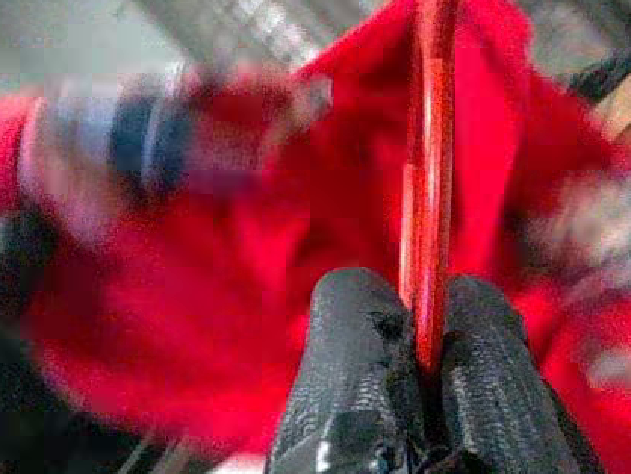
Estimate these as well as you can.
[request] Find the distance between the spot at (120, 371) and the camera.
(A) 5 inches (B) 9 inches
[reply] (B)
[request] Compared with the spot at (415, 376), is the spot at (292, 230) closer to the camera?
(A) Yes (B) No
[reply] (B)
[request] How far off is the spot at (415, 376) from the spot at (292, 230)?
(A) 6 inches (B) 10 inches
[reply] (A)
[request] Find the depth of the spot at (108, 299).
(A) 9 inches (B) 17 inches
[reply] (A)
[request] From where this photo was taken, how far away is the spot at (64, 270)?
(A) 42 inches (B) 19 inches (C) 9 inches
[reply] (C)
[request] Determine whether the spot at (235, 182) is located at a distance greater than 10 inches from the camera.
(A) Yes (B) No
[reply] (B)
